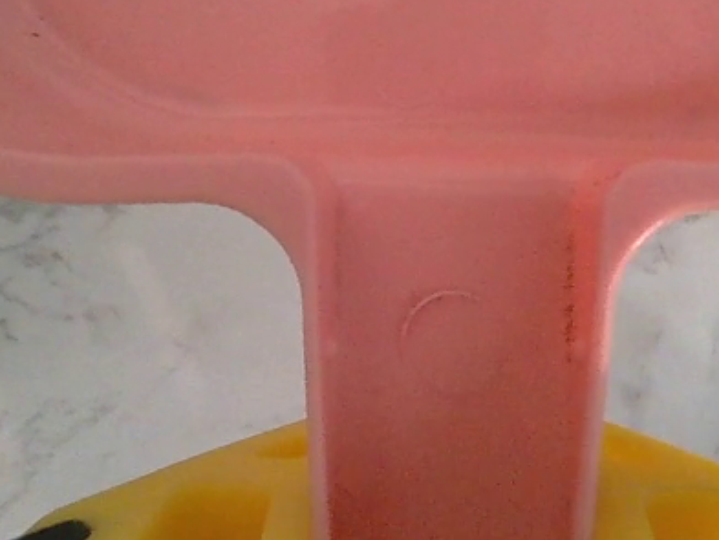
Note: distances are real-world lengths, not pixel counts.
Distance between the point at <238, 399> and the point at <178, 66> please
8.8 in
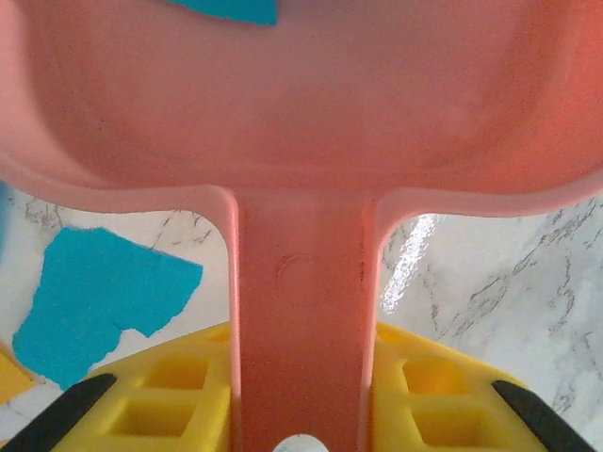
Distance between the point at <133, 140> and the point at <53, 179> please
1.4 in
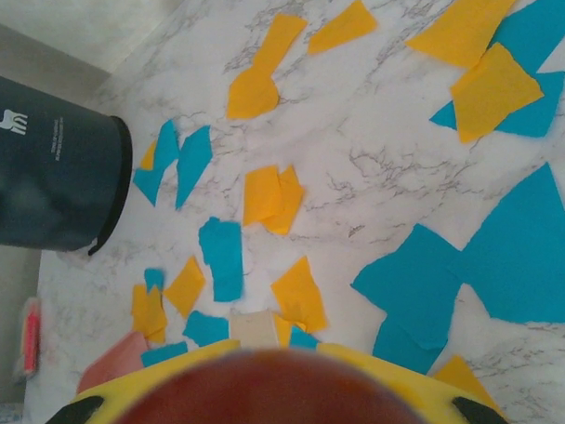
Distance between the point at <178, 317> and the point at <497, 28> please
14.8 in
